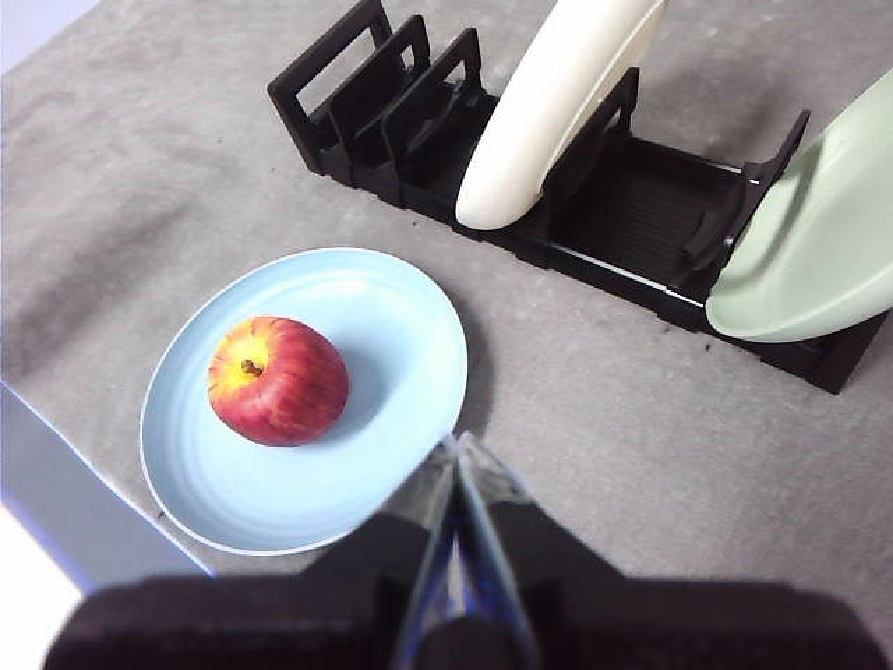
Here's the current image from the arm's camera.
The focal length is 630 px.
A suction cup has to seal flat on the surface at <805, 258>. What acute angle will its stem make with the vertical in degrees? 55
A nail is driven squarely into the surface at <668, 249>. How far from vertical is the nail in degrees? 4
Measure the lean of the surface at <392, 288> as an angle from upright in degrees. 57
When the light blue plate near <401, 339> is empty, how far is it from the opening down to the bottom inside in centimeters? 2.1
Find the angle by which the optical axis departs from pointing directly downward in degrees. 34
